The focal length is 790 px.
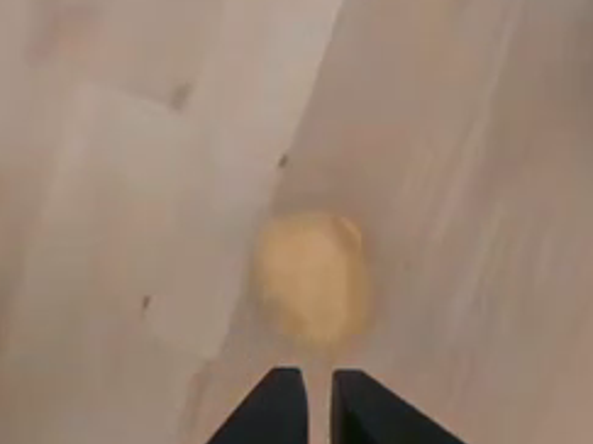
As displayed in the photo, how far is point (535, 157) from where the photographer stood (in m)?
0.337

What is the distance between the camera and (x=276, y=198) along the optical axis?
33.7 cm

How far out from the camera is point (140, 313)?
338 millimetres

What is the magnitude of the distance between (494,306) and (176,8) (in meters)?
0.183

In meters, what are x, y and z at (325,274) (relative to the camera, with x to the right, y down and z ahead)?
(0.011, 0.021, 0.307)

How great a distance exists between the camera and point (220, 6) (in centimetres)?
33.3

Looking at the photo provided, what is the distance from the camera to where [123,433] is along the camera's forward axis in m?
0.340

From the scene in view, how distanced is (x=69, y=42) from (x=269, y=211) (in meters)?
0.110

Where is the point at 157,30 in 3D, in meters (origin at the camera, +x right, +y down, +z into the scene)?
(-0.058, -0.080, 0.333)

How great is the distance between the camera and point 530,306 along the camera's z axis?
34.0cm

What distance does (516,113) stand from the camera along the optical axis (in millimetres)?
336

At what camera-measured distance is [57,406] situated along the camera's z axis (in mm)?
339

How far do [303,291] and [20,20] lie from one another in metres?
0.165

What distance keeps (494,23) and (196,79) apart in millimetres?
125

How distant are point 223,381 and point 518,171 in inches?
6.03

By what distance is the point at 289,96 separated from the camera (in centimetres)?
33.5

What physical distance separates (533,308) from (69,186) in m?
0.204

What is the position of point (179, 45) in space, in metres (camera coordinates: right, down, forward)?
(-0.049, -0.073, 0.334)
